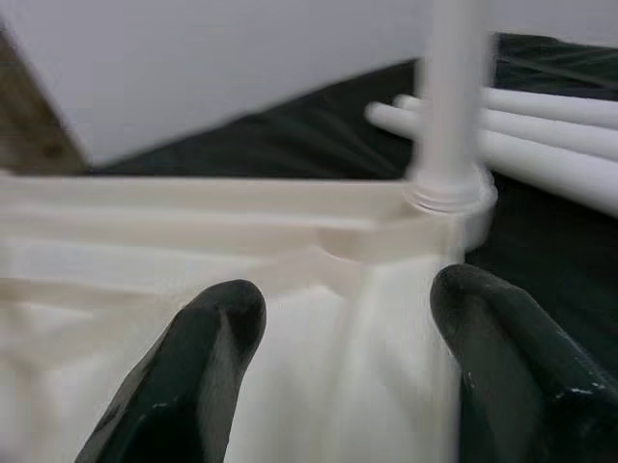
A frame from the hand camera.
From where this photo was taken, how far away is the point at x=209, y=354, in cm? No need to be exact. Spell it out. Seven centimetres.
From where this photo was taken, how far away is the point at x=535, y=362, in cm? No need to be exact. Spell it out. Six centimetres.
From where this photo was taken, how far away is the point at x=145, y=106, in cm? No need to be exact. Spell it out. Forty-six centimetres.
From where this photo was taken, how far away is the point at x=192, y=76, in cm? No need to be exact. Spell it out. Forty-six centimetres.
